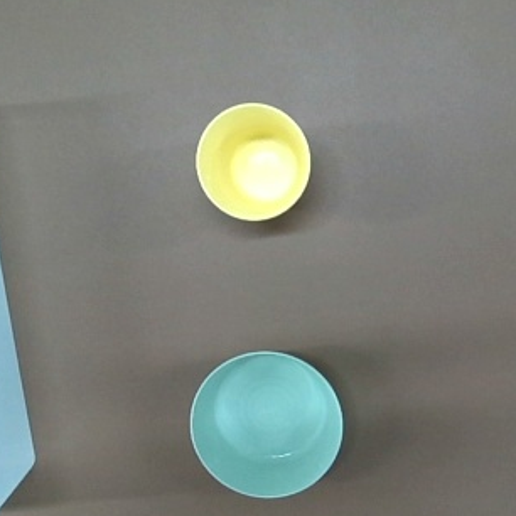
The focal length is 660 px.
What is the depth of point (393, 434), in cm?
55.6
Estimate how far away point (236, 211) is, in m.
0.48
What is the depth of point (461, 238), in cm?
52.3
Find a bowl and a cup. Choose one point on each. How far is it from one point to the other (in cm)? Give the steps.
Bowl: at (267, 425), depth ≈ 55.6 cm
Cup: at (252, 161), depth ≈ 51.1 cm
Gap across the image ≈ 21.4 cm
Depth gap = 55.6 - 51.1 = 4.5 cm
Total distance = √(gap across the image² + depth gap²) = √(21.4² + 4.5²) = 21.9 cm
